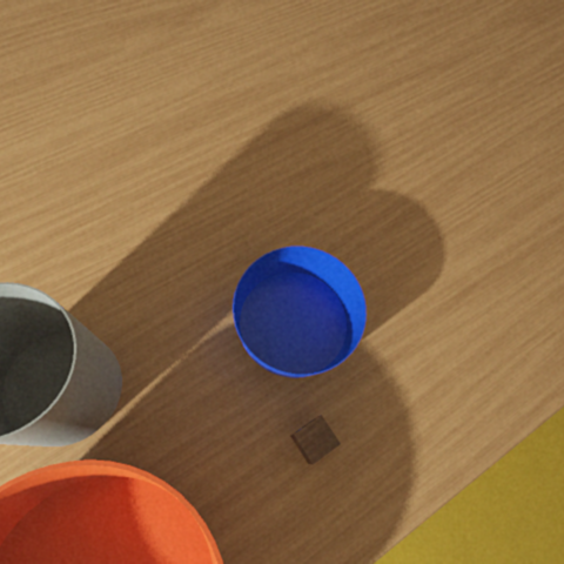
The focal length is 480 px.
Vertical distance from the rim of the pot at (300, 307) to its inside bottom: 51 mm
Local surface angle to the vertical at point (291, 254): 7 deg
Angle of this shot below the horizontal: 70 deg
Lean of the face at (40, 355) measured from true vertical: 90 deg
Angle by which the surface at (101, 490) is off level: 0 deg
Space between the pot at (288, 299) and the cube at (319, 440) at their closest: 36 mm
